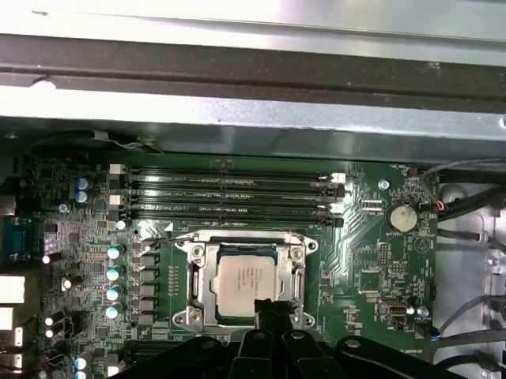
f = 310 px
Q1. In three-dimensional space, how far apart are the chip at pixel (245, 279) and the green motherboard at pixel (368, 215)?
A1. I'd say 101 millimeters.

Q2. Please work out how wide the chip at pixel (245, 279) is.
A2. Approximately 44 millimeters.

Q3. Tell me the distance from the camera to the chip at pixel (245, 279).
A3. I'd say 217 millimeters.

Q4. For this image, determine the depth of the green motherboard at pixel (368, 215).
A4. Estimated at 231 millimeters.

